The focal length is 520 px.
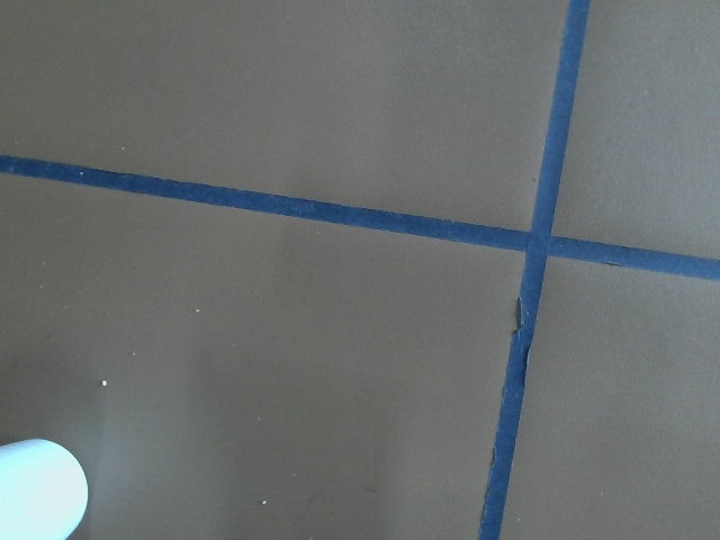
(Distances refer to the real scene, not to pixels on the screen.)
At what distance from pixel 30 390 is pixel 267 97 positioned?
0.208 m

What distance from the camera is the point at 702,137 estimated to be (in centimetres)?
25.4

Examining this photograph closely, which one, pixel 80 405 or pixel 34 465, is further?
pixel 80 405

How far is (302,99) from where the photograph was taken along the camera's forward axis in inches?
10.73

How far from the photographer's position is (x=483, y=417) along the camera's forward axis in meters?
0.265

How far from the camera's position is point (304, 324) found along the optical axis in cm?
27.3

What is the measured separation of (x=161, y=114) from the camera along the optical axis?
280mm

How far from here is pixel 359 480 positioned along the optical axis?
271 millimetres

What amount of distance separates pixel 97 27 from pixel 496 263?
249 millimetres

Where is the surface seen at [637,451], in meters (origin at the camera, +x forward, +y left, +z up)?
(0.258, -0.137, -0.091)

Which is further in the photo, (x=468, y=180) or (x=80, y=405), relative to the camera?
(x=80, y=405)

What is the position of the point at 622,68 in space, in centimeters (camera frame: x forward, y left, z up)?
(25.7, -12.9, 9.9)

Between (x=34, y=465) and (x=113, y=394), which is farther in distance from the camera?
(x=113, y=394)

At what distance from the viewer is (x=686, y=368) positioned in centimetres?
25.5

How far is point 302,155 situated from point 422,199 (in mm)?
67

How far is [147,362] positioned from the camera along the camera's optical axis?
28.1 centimetres

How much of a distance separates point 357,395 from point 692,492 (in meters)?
0.172

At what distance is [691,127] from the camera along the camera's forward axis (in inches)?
10.02

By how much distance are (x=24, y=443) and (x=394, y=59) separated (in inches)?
10.98

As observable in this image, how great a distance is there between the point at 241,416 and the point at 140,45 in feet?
0.679

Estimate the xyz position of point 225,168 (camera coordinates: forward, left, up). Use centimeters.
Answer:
(27.7, 7.2, 5.3)
